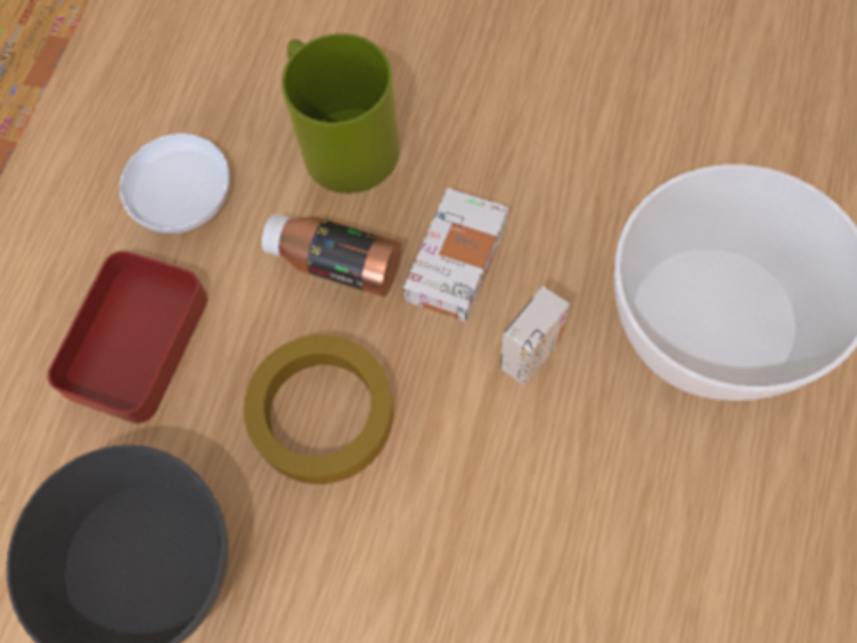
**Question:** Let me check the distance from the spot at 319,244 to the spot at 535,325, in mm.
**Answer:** 171mm

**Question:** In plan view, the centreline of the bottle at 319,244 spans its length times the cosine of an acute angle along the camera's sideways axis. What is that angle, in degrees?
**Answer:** 20 degrees

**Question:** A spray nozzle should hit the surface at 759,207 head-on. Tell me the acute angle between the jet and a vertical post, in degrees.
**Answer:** 75 degrees

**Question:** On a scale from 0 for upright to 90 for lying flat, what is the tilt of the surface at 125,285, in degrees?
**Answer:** 89 degrees

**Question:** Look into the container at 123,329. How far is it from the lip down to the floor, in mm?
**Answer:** 23mm

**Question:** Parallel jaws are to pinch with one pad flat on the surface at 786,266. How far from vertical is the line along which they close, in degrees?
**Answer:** 68 degrees

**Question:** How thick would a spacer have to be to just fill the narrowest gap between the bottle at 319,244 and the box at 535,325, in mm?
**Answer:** 100mm

